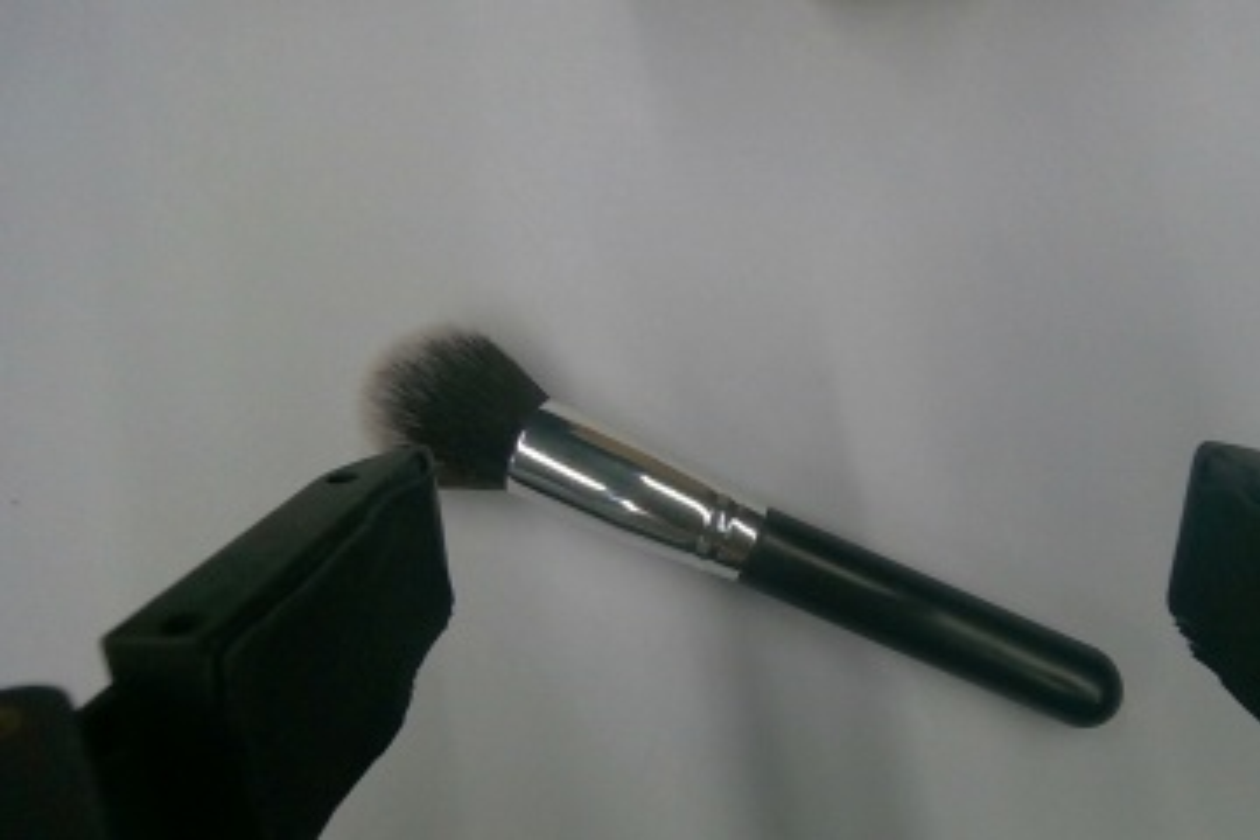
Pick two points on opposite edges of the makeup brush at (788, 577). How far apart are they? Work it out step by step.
Real span ≈ 15.4 cm
Endpoints: (382, 368), (1073, 724)
Span in the image = √((1073 - 382)² + (724 - 368)²) = 777 px
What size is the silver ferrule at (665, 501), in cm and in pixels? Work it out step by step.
Real span ≈ 5.1 cm
Endpoints: (518, 441), (754, 538)
Span in the image = √((754 - 518)² + (538 - 441)²) = 255 px
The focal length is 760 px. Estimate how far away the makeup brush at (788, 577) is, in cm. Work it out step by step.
Depth = focal length · real span / span in the image = 760 · 15.4 / 777 = 15.1 cm
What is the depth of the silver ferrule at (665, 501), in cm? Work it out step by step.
Depth = focal length · real span / span in the image = 760 · 5.1 / 255 = 15.2 cm
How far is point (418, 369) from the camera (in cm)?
15.0
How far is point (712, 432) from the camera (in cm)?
17.1
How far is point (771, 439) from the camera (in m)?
0.171
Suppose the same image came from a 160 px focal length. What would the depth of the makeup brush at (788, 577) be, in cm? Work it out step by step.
Depth = focal length · real span / span in the image = 160 · 15.4 / 777 = 3.2 cm
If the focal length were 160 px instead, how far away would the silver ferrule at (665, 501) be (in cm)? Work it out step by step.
Depth = focal length · real span / span in the image = 160 · 5.1 / 255 = 3.2 cm
